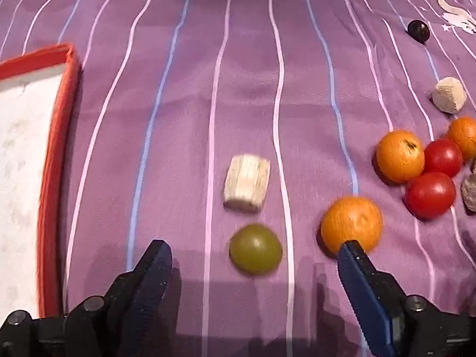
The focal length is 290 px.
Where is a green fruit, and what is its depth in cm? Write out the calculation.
Pixel: (255, 249)
Endpoints: (238, 268), (273, 233)
Apparent span = √((273 − 238)² + (268 − 233)²) = 49 px
True span ≈ 2.4 cm
Depth = focal length × true span ÷ apparent span = 290 × 2.4 ÷ 49 = 14.2 cm
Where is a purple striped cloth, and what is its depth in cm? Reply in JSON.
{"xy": [218, 42], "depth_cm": 22.3}
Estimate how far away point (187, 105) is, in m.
0.191
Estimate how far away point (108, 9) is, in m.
0.230
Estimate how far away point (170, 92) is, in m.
0.196
